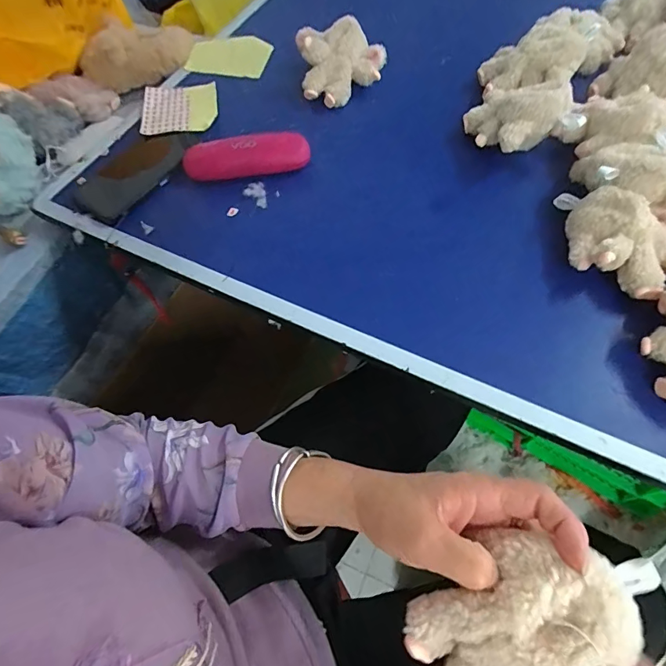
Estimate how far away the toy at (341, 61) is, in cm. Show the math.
Opposite edges: (341, 16), (341, 107)
Actual span: about 12.6 cm
Span in the image = 107 - 16 = 91 px
Focal length: about 420 px
Distance from the camera = focal length * actual span / span in the image = 420 * 12.6 / 91 = 58.2 cm
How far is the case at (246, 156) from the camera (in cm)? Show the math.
Opposite edges: (182, 163), (310, 149)
Actual span: about 16.1 cm
Span in the image = sqrt((310 - 182)^2 + (163 - 149)^2) = 129 px
Distance from the camera = focal length * actual span / span in the image = 420 * 16.1 / 129 = 52.4 cm
